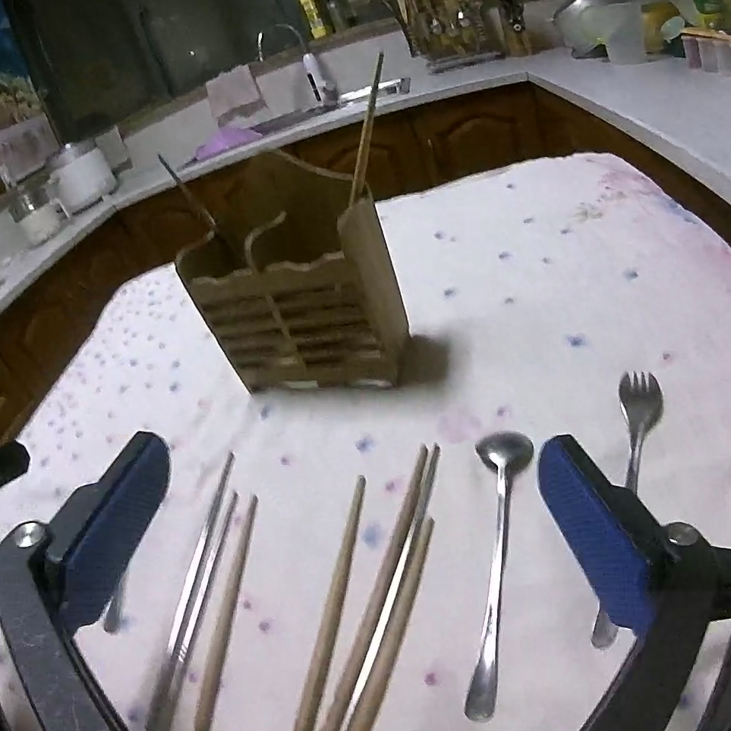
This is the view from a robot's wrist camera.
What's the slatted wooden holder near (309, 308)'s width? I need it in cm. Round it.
15 cm
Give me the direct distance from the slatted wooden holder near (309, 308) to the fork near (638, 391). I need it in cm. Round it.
23 cm
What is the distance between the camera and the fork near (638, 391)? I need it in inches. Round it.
10 in
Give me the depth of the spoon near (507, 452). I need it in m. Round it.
0.26 m
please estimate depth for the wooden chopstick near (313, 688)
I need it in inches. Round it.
7 in
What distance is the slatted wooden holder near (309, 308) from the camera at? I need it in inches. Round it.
13 in
